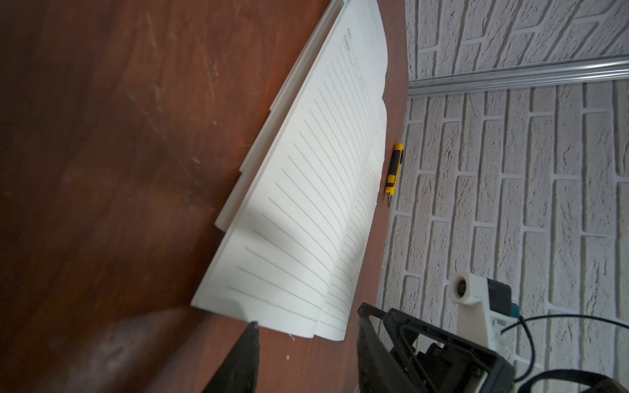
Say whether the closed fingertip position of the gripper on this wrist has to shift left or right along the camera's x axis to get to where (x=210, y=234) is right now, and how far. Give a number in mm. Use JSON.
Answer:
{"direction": "left", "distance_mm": 43}

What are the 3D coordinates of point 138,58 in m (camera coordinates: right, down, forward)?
(-0.051, -0.040, 0.066)

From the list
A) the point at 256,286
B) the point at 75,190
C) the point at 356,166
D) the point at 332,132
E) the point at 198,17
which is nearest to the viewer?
the point at 75,190

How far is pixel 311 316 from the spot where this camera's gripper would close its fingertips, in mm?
70

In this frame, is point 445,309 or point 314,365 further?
point 445,309

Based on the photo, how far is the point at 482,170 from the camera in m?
0.566

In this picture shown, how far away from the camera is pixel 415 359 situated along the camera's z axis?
0.174 m

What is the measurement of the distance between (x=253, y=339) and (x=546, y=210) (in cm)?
68.9

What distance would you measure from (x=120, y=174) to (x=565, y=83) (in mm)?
858

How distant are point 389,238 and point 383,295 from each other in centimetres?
14.4

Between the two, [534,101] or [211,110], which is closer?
[211,110]

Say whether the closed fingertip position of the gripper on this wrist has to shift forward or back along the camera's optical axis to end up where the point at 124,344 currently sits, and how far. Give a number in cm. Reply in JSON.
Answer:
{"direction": "back", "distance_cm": 2.5}

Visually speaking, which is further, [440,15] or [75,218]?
[440,15]

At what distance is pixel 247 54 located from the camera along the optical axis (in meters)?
0.101

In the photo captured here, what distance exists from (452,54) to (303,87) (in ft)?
2.121

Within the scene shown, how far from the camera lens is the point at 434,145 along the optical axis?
0.632m

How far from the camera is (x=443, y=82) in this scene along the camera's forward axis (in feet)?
2.086

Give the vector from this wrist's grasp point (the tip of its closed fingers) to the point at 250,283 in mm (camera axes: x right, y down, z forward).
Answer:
(-29, -14, 13)

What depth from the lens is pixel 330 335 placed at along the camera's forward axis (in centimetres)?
24.0

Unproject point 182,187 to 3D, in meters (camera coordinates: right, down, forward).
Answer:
(-0.047, -0.005, 0.082)

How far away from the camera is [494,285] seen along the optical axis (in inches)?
9.00

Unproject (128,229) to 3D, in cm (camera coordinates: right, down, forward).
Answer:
(-5.6, 0.8, 6.8)

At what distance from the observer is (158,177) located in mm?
74

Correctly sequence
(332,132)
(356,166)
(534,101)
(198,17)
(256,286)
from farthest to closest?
(534,101), (356,166), (332,132), (256,286), (198,17)

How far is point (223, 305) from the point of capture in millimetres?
96

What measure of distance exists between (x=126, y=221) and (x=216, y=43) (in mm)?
70
